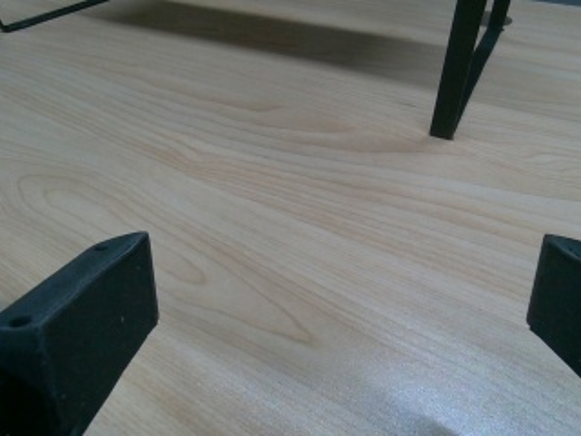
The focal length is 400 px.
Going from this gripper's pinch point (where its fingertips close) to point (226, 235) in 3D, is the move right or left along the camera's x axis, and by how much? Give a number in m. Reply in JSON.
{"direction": "left", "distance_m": 0.035}

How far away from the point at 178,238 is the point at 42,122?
0.357ft

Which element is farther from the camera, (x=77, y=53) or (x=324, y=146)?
(x=77, y=53)

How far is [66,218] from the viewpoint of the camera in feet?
0.461

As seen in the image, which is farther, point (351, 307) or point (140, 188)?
point (140, 188)

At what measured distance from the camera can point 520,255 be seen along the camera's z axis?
0.127 metres

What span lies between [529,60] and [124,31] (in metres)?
0.269

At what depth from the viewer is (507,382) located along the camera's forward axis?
98 mm

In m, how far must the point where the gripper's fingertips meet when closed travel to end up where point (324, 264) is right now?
0.017

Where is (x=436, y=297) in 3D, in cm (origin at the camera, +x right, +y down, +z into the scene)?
(4.4, 2.4, 11.7)

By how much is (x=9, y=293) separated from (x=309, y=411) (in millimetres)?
92

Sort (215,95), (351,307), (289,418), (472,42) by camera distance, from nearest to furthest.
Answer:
(289,418) → (351,307) → (472,42) → (215,95)

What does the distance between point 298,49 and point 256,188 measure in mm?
136

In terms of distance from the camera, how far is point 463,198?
0.147 m

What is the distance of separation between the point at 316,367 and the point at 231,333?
0.025 m

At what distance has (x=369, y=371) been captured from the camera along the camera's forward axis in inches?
3.95

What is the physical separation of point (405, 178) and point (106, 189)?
0.116 metres

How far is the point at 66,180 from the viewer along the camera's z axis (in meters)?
0.156

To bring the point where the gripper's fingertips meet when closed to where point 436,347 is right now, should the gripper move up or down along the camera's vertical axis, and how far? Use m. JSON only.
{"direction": "down", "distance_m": 0.029}

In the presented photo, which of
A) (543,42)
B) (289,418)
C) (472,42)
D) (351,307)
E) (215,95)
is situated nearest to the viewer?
(289,418)

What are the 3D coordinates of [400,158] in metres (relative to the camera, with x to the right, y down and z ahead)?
(0.047, -0.025, 0.165)

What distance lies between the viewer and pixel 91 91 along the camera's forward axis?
21.2 centimetres

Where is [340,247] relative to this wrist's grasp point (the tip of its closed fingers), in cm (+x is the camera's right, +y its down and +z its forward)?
(0.3, 0.4, 1.9)

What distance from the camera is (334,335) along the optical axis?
10.8 centimetres

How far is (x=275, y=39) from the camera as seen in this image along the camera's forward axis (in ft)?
0.865

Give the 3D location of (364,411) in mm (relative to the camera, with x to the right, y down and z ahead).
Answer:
(18, 46, 93)
